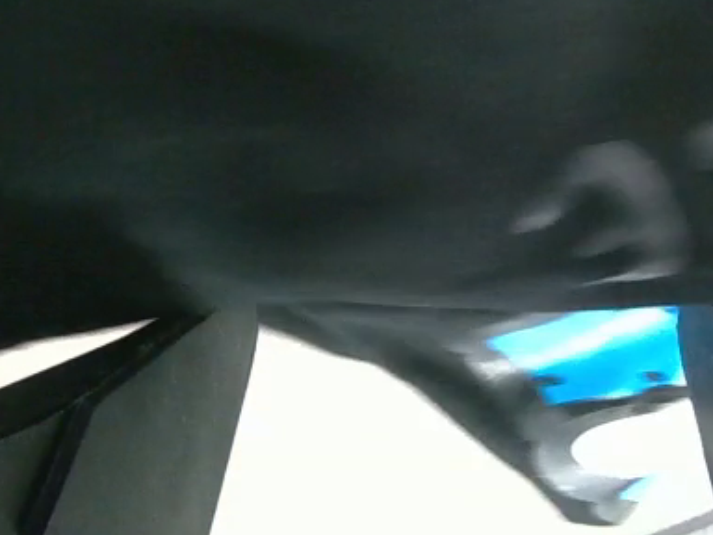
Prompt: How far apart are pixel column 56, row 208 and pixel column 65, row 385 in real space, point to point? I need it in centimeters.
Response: 3.4 centimeters

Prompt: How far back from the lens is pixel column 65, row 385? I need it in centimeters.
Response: 9.8 centimeters

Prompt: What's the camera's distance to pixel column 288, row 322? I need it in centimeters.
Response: 15.6 centimeters

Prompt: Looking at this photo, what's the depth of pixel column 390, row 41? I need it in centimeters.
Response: 10.0 centimeters

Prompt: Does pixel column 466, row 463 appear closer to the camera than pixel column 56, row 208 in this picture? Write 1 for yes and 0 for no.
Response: 0

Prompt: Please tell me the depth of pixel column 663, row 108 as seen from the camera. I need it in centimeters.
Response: 10.7 centimeters

